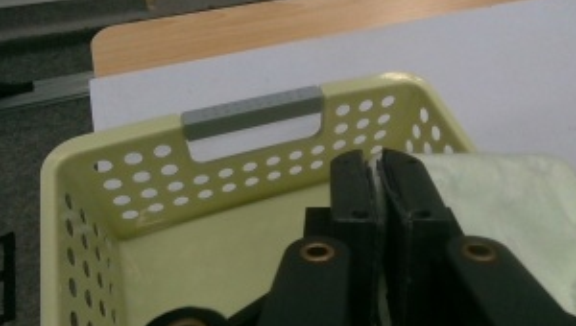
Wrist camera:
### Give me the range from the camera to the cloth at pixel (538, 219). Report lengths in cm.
10.6

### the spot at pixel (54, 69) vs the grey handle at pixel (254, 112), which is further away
spot at pixel (54, 69)

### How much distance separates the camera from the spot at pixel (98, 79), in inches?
13.9

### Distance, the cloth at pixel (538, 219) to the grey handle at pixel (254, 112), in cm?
15.8

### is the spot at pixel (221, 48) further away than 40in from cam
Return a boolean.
false

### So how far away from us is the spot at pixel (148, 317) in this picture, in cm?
24.6

